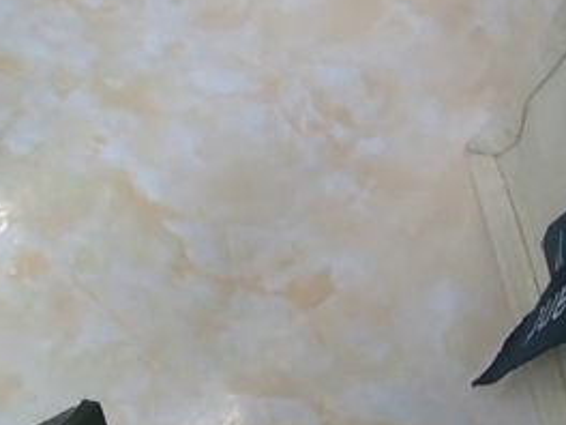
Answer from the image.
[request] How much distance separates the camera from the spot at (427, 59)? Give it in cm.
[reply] about 36.4 cm
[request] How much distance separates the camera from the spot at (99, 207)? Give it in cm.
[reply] about 35.1 cm
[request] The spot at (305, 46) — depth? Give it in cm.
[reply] about 36.9 cm
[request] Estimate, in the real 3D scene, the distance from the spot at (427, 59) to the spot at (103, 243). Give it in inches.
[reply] about 6.1 in
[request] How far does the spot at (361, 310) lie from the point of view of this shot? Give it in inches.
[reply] about 13.0 in
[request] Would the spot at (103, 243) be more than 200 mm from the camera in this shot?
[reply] yes
